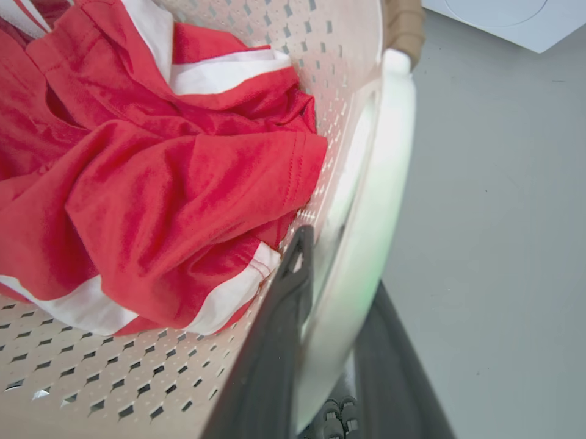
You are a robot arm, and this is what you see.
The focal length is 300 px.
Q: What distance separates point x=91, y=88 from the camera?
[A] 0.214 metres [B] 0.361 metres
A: [A]
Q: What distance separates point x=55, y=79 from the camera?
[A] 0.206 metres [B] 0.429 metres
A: [A]
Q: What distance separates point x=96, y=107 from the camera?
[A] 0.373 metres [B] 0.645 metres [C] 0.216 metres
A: [C]
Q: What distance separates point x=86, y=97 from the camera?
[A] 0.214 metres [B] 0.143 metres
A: [A]
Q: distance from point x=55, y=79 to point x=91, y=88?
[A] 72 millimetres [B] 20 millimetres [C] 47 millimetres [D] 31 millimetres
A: [B]
